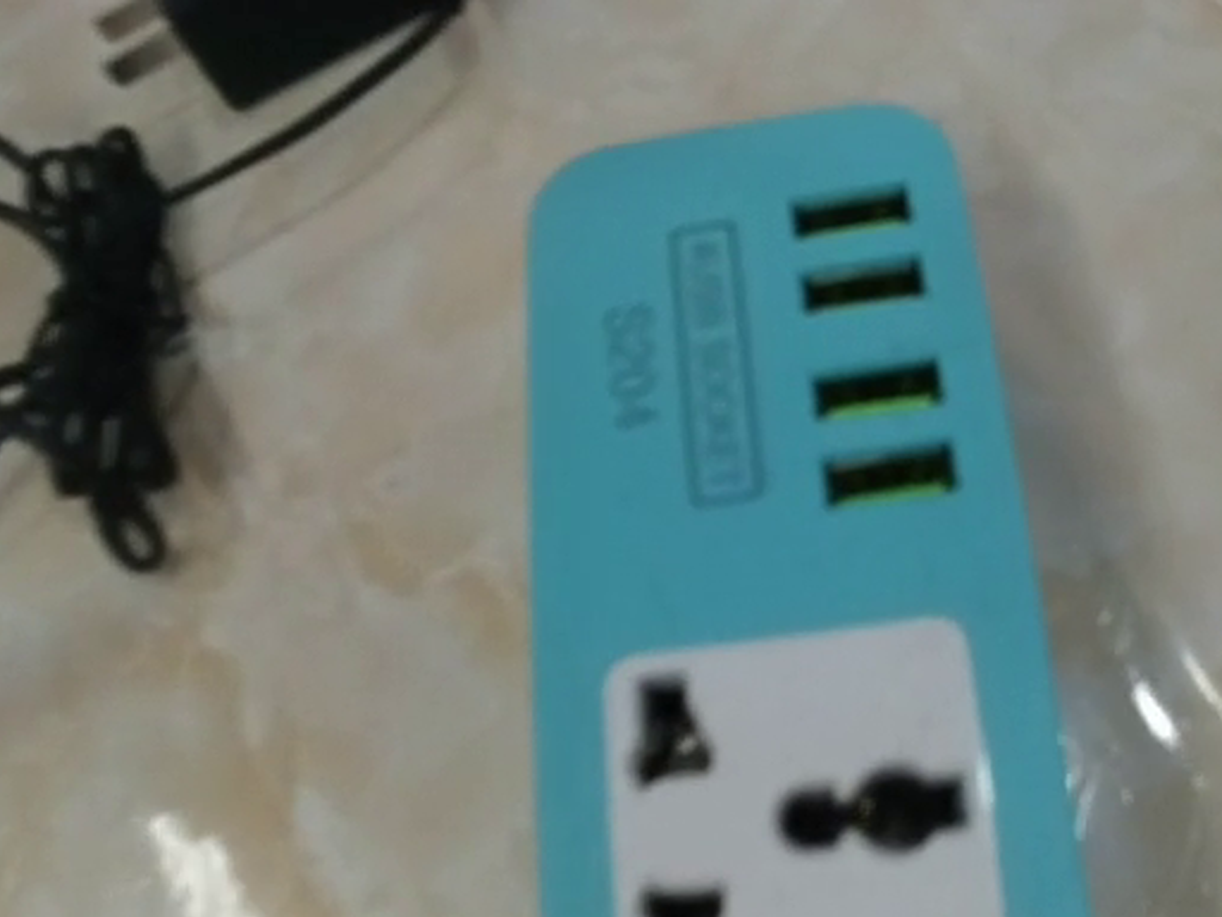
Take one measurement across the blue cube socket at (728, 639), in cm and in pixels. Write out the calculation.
True span ~ 4.7 cm
Opposite edges: (536, 649), (1041, 623)
Span in the image = sqrt((1041 - 536)**2 + (649 - 623)**2) = 506 px
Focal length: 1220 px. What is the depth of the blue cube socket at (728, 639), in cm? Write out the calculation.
Depth = focal length * true span / span in the image = 1220 * 4.7 / 506 = 11.3 cm
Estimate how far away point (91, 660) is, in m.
0.157
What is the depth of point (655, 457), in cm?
12.0
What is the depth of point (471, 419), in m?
0.160
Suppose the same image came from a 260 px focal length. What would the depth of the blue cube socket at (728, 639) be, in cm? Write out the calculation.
Depth = focal length * true span / span in the image = 260 * 4.7 / 506 = 2.4 cm
